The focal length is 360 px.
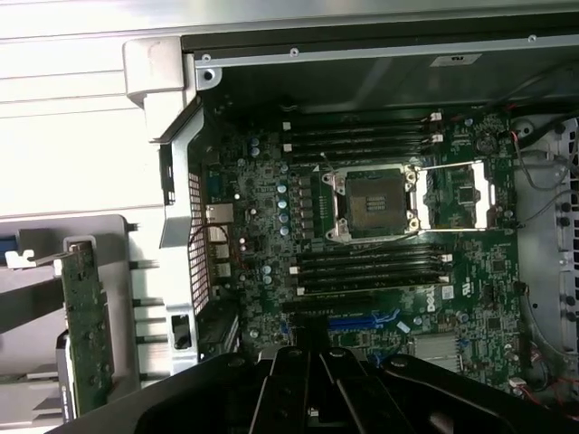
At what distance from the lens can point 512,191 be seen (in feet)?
1.17

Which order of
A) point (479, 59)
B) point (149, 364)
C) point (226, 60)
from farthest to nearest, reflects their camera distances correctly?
point (149, 364)
point (479, 59)
point (226, 60)

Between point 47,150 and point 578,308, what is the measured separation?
1.891 feet

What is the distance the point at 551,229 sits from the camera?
37.2 centimetres

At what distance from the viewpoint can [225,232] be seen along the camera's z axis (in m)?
0.32

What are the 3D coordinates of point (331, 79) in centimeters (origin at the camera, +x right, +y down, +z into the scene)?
(3.2, -10.7, 26.7)

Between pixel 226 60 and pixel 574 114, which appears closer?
pixel 226 60

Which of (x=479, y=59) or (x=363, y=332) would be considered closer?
(x=479, y=59)

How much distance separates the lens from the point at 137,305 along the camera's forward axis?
0.37 meters

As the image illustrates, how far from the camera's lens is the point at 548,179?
1.211ft

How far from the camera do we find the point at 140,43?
19.9cm

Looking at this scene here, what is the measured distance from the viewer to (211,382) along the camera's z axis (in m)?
0.09

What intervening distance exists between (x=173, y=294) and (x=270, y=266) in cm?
15.8

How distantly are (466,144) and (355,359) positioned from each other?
31.5 centimetres

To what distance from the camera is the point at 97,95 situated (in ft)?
1.20

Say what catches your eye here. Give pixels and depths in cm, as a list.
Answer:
- gpu (87, 337): 30.7 cm
- motherboard (263, 272): 35.0 cm

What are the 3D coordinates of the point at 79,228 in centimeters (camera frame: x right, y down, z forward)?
(-21.5, 0.7, 36.4)

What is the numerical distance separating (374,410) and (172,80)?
0.19m
